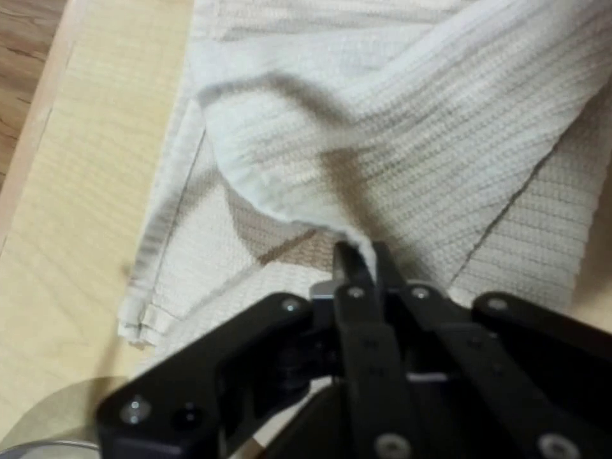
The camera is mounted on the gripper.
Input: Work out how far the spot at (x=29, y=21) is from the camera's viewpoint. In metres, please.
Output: 1.243 metres, roughly.
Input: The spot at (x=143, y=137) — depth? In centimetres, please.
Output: The depth is 24.2 centimetres.
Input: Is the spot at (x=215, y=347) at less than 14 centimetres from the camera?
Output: Yep.
